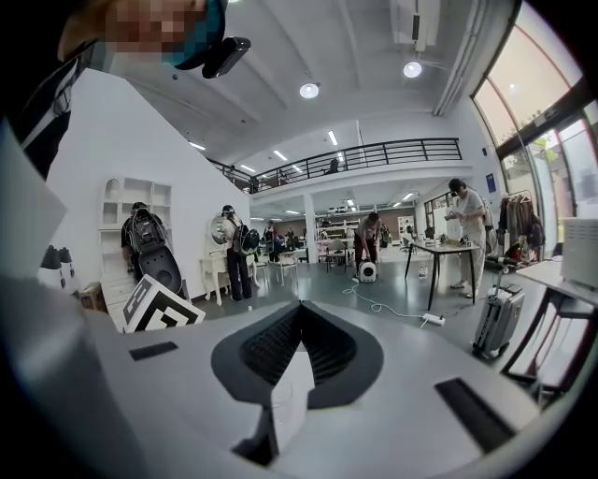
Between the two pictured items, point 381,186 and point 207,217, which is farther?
point 381,186

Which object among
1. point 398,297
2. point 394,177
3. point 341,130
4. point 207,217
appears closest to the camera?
point 398,297

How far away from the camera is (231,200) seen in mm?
3047

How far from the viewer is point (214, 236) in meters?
2.546

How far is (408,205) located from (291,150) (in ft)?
23.867

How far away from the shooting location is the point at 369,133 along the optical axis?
454.1 centimetres

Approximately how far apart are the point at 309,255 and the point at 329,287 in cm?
239.8

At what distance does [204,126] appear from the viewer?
4.935 meters

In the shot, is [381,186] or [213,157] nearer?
[381,186]

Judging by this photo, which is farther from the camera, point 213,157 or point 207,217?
point 213,157

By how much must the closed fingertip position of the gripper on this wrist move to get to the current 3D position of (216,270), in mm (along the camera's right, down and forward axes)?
(-1461, 554, 2055)

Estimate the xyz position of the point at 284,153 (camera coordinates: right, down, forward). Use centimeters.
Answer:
(-102.1, -473.4, 750.1)

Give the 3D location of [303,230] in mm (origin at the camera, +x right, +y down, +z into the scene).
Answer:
(66, -286, 8325)

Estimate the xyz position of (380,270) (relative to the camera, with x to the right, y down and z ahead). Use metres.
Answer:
(2.016, 0.909, 3.291)

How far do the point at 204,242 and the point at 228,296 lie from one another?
3.721ft

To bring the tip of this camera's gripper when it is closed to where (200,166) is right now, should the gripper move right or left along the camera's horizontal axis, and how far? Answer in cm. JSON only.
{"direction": "left", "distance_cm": 200.1}

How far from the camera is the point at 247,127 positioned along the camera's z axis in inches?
222.77

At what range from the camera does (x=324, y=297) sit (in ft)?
7.241

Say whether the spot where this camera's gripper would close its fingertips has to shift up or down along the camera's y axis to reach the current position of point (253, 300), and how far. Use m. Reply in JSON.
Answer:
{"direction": "down", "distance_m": 1.081}

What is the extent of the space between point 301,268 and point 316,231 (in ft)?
4.606

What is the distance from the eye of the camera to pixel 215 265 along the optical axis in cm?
216.2

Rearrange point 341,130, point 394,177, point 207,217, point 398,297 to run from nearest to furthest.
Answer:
point 398,297
point 207,217
point 394,177
point 341,130

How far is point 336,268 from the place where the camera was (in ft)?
12.928

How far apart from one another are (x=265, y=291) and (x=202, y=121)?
301.90 inches

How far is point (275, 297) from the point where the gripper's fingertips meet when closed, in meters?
2.500

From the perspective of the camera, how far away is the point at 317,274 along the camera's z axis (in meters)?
3.580

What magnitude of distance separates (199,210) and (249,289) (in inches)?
68.33
